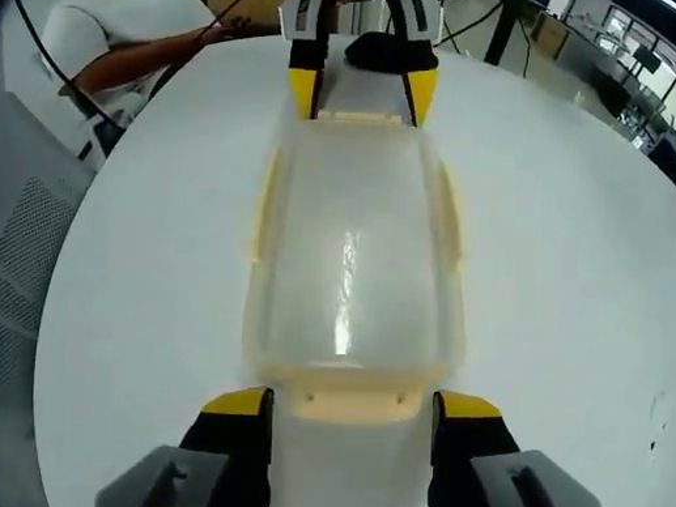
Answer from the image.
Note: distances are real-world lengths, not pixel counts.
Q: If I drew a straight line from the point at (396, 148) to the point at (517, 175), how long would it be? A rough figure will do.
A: About 106 mm
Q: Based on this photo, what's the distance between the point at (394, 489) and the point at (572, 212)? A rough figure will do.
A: About 250 mm
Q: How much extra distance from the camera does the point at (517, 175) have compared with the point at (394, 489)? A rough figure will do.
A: About 89 mm
